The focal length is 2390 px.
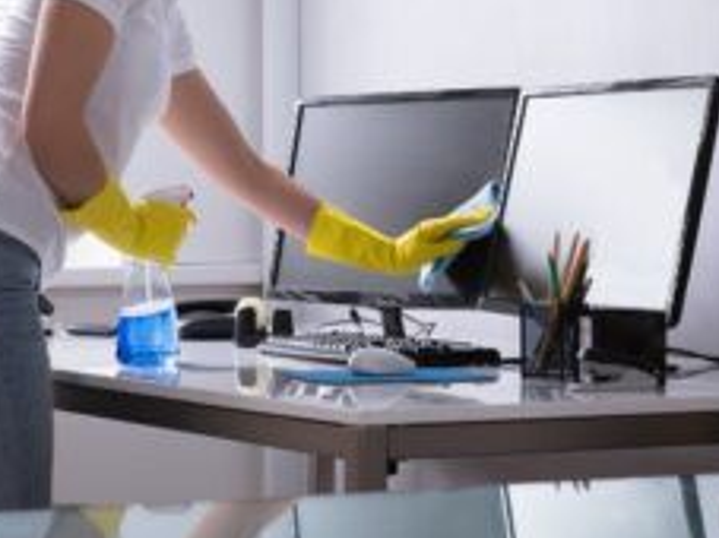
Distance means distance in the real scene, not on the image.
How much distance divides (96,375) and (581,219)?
0.71m

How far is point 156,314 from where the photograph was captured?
3475 millimetres

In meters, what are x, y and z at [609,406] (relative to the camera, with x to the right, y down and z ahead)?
(0.31, 0.17, 2.92)

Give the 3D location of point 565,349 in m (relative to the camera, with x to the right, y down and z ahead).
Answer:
(0.28, 0.11, 3.25)

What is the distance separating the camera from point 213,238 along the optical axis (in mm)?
4956

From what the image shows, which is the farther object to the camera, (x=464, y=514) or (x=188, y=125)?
(x=188, y=125)

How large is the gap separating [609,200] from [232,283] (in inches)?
70.2

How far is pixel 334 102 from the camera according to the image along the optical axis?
388cm

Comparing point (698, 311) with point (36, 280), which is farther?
point (698, 311)

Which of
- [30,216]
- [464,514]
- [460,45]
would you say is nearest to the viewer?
[464,514]

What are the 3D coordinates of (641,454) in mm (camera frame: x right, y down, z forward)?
(420, 276, 3564)

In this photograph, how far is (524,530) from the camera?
5.55 feet

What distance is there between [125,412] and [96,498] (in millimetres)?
1588

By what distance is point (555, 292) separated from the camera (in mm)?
3272

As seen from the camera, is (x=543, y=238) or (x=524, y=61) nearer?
(x=543, y=238)

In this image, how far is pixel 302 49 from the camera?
4905 mm

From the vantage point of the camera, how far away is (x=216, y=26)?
4.90 m

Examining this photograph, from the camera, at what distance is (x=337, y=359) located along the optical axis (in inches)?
134

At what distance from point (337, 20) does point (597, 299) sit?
159cm

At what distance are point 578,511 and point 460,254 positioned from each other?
1.76 metres

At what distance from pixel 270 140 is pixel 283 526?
10.7ft

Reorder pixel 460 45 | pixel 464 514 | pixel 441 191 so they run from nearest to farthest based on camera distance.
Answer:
pixel 464 514, pixel 441 191, pixel 460 45

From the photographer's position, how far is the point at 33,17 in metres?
3.06
